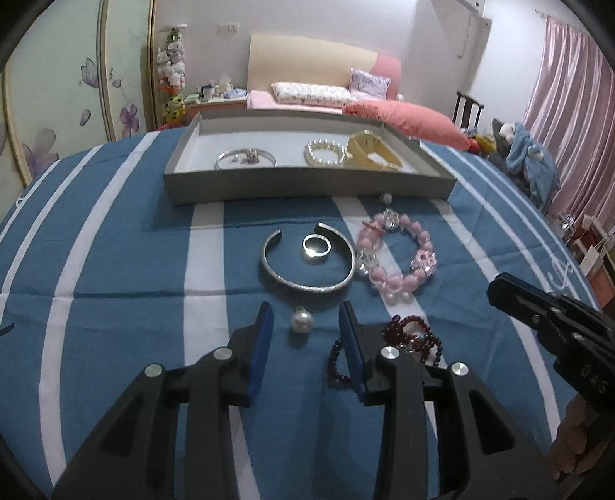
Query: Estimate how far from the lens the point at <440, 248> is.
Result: about 8.0 inches
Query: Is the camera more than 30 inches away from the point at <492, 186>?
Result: no
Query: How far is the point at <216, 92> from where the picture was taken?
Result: about 60.3 inches
